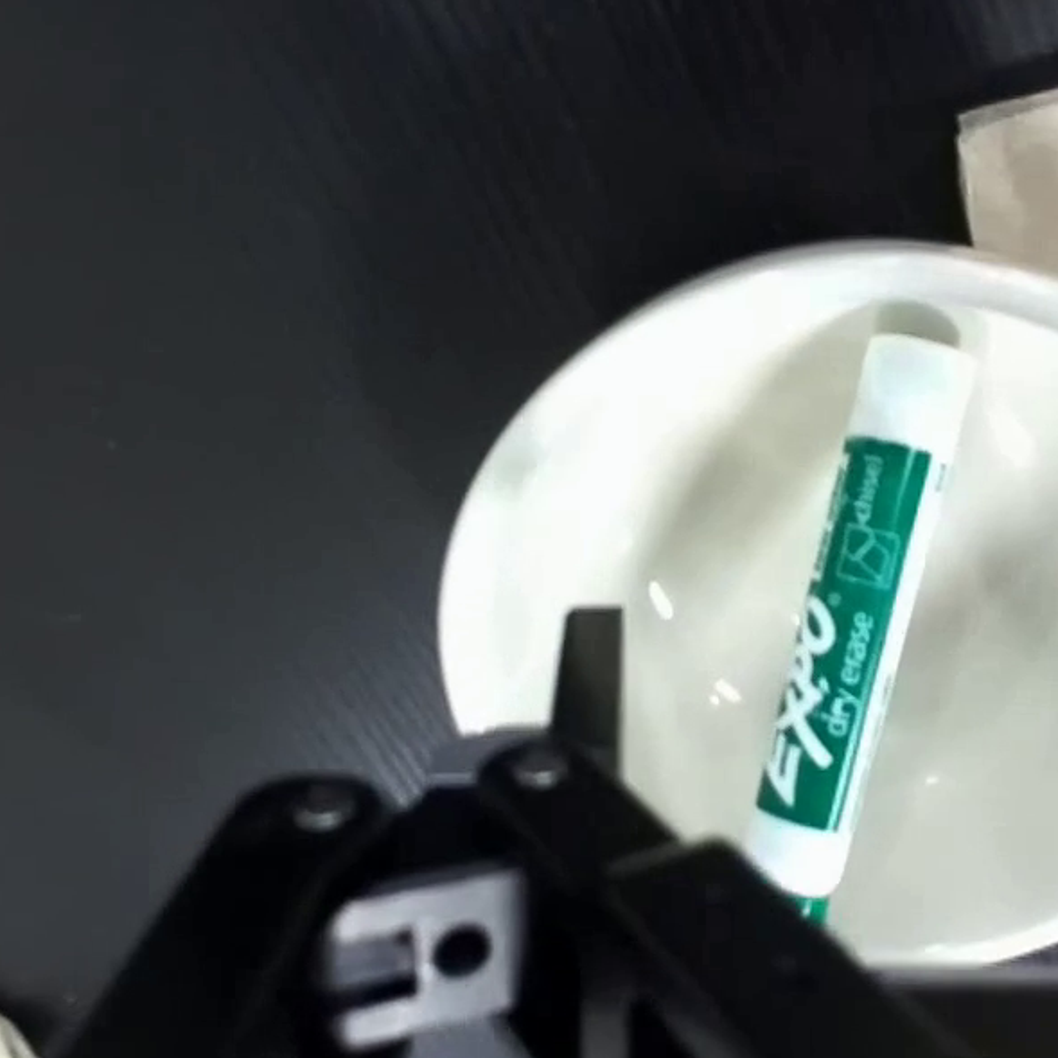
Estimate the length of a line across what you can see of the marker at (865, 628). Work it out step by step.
Physical size: about 1.5 cm
Edge pixels: (803, 613), (904, 638)
Size in pixels = sqrt((904 - 803)^2 + (638 - 613)^2) = 104 px
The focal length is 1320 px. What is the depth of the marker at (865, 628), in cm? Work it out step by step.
Distance from the camera = focal length * physical size / size in pixels = 1320 * 1.5 / 104 = 19.0 cm
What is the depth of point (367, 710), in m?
0.283
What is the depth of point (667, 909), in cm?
9.4
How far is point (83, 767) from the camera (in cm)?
29.8
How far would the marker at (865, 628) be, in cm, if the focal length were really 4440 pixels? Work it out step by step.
Distance from the camera = focal length * physical size / size in pixels = 4440 * 1.5 / 104 = 64.0 cm
